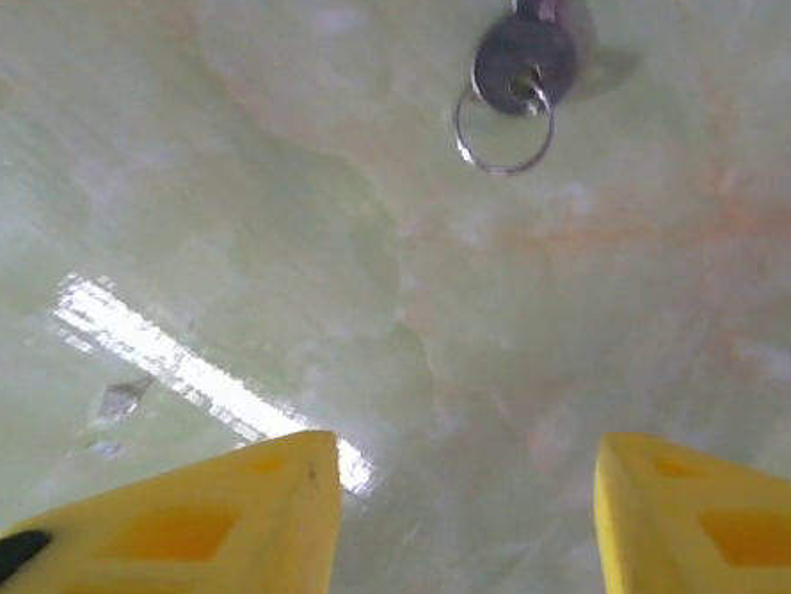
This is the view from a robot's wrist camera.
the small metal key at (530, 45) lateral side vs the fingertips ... right
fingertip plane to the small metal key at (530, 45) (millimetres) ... 47
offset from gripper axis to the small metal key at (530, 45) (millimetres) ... 10 right / 38 up
